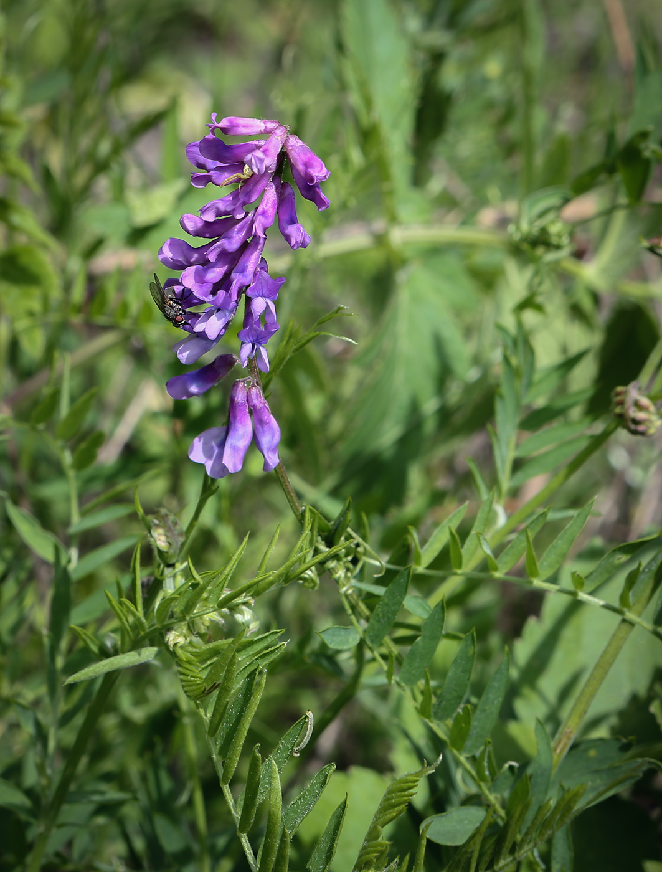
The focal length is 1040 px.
how far is the fly on flower at (x=167, y=303) from the drooping flower at (x=237, y=273) in real life
Answer in cm. Roughly is fine. Answer in a sentence.

The distance is about 3 centimetres.

length the drooping flower at (x=237, y=273) please
Answer in cm. Roughly is fine. Tell me briefly.

close to 5 centimetres

Which is at a greater distance from the camera, the drooping flower at (x=237, y=273) or the fly on flower at (x=167, y=303)? Answer in a sentence.

The fly on flower is further away.

